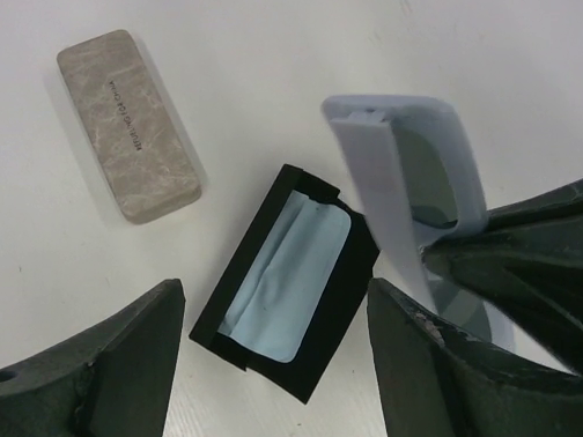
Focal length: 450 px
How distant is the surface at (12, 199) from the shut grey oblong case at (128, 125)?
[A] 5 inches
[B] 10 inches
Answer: [A]
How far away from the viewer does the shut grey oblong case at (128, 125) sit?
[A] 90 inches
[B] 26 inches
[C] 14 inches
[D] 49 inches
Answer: [C]
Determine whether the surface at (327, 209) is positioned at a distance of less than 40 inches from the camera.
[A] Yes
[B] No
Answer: [A]
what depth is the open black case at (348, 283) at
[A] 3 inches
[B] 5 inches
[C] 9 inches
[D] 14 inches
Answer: [D]
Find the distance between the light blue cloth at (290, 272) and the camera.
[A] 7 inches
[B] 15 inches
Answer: [B]
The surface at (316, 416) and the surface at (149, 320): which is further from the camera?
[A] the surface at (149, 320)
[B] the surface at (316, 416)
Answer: [B]
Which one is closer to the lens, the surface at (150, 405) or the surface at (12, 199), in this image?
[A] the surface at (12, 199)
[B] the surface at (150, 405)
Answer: [B]
